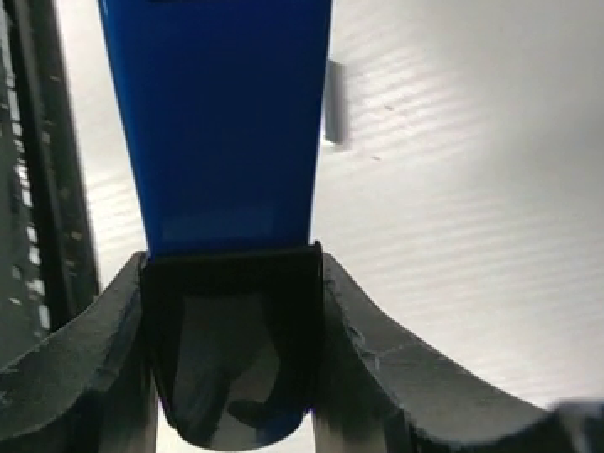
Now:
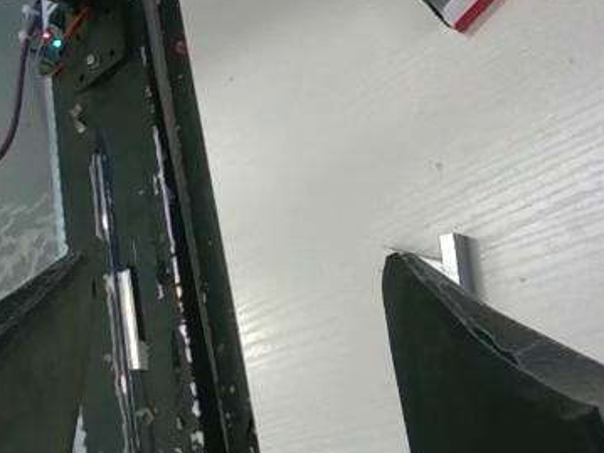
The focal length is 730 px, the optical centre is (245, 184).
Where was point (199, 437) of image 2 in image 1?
[38, 286]
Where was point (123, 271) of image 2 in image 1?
out of view
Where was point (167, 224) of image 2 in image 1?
[4, 55]
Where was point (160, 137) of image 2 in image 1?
out of view
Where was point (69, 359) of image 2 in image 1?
on the gripper
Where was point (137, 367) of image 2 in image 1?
out of view
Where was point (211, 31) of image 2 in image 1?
out of view
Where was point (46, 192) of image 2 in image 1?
out of view
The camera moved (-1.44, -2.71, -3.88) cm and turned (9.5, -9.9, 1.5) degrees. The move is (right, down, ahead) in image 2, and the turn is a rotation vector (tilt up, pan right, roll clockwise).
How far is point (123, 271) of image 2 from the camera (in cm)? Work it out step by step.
In image 1: out of view, so can't triangulate
Depth ≈ 51.4 cm
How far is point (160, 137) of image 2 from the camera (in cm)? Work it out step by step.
In image 1: out of view, so can't triangulate
Depth ≈ 51.6 cm
